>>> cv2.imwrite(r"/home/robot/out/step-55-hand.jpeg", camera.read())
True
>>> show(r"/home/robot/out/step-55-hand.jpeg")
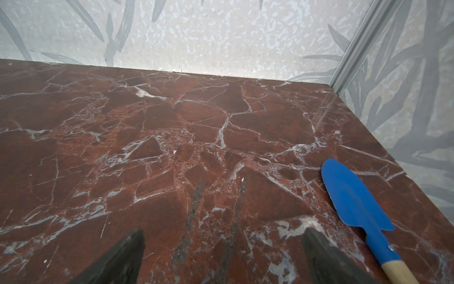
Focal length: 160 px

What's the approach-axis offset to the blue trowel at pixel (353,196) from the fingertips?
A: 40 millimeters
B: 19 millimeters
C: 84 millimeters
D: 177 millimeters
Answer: C
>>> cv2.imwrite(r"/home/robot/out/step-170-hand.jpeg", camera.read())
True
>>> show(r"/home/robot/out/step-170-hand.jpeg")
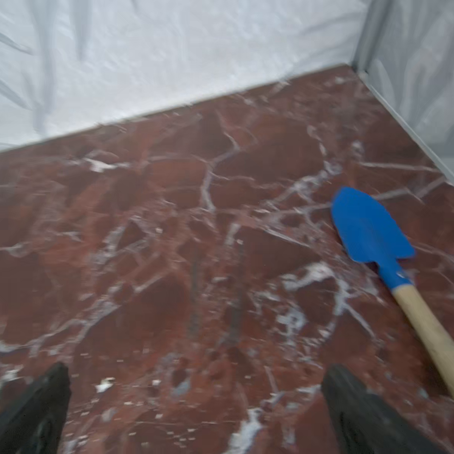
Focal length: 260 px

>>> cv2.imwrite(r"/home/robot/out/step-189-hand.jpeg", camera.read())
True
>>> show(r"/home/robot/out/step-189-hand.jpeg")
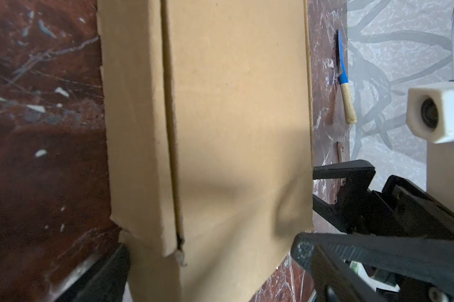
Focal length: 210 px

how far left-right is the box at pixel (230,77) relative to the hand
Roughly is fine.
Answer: right 6 millimeters
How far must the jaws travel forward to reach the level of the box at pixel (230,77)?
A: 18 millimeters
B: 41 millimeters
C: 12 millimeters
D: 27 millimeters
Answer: B
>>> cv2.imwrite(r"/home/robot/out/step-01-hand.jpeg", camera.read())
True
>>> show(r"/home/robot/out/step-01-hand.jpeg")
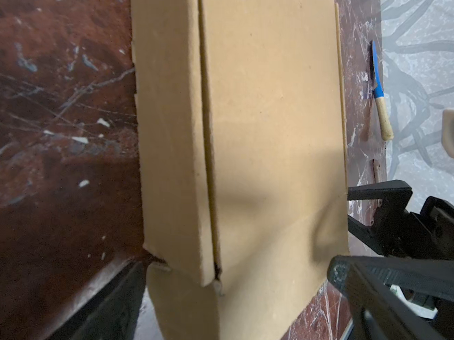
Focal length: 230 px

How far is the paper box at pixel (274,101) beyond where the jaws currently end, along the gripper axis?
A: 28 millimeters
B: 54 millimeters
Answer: B
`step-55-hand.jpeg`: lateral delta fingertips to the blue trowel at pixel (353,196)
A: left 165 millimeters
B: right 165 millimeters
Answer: B
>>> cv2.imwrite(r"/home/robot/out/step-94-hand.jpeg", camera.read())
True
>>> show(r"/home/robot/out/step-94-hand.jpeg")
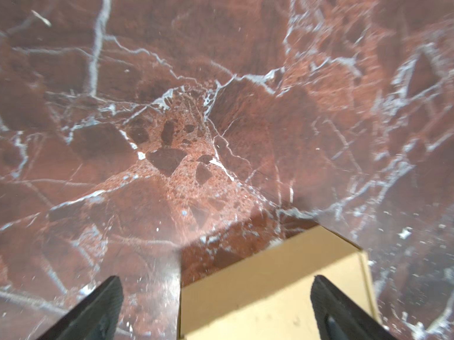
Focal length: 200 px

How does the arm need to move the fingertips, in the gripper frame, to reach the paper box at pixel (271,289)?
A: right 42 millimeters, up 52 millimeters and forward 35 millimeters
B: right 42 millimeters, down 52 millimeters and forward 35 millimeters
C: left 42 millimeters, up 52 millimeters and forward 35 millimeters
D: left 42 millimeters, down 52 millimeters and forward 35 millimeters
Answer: B
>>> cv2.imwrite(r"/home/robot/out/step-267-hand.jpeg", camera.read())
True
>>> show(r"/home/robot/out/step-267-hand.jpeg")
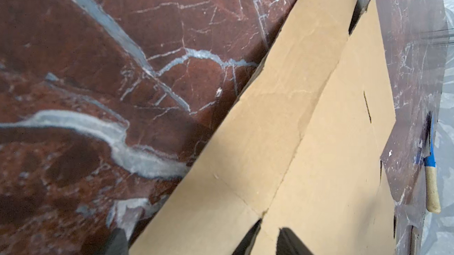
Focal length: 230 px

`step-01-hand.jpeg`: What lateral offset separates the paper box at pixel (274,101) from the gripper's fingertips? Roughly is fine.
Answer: right 16 millimeters
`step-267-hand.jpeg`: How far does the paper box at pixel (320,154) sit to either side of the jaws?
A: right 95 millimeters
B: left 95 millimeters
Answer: A
